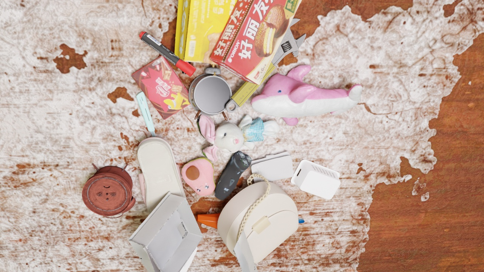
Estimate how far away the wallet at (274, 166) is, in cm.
94.9
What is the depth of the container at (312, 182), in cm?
96.7
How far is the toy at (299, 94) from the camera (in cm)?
84.5
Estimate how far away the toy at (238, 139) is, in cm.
85.9
